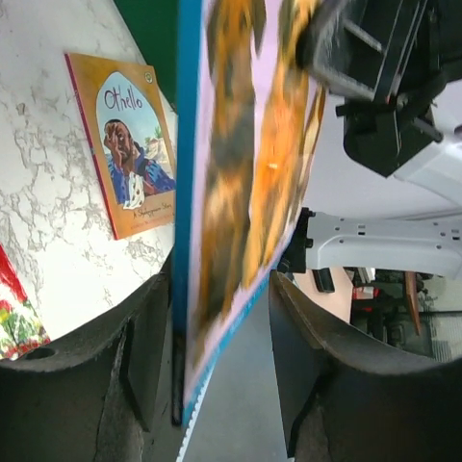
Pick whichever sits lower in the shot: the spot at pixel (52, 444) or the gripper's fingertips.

the spot at pixel (52, 444)

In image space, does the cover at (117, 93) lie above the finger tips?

yes

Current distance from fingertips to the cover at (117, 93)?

about 0.350 meters

